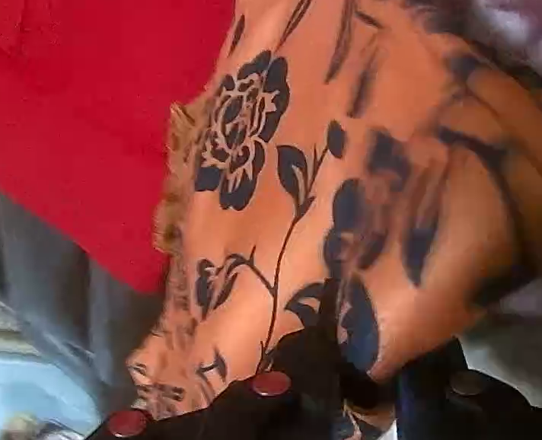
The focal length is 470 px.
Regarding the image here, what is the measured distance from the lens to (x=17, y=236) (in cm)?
86.1

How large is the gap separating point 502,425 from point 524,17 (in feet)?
0.408

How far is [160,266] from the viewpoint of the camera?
0.660 metres

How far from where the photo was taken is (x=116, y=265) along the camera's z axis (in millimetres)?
681

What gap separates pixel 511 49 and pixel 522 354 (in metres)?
0.096

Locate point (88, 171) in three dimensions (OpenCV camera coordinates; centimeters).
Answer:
(-24.2, -5.6, 59.1)

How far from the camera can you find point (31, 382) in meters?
1.218

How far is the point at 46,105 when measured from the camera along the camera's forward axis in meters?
0.551

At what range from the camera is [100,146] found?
566mm

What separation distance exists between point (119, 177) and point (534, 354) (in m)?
0.548

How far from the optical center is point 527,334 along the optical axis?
11.7 centimetres

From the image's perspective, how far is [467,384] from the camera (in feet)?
0.251

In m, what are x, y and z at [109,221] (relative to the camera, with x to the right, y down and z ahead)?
(-0.225, 0.007, 0.632)

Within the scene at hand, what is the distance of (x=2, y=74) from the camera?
1.771 ft

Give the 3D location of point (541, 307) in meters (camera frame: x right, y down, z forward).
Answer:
(0.073, 0.026, 0.114)
